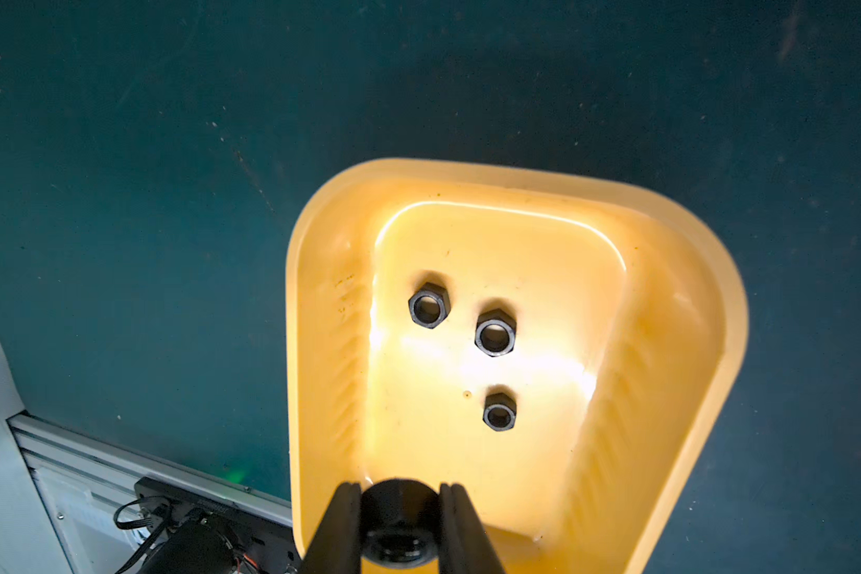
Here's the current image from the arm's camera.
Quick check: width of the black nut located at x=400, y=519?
0.7in
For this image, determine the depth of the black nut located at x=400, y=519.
2.9in
